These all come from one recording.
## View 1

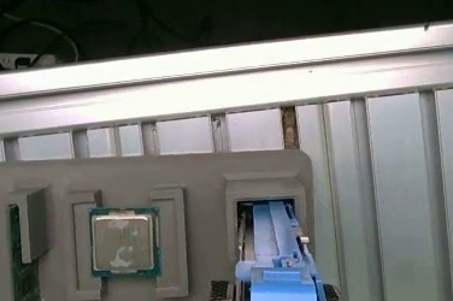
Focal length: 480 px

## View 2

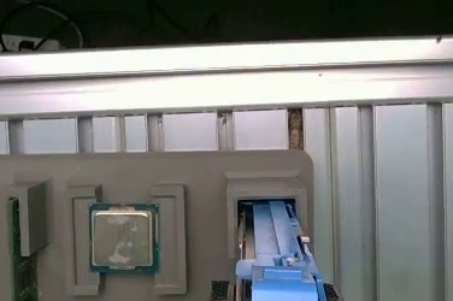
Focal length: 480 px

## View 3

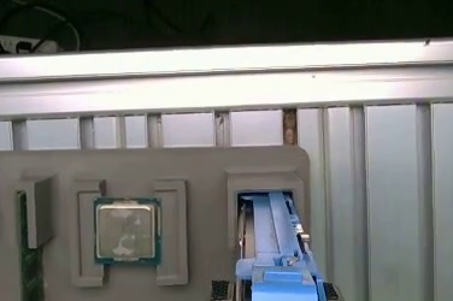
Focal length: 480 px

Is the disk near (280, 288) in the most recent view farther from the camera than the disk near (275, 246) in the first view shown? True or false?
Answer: False
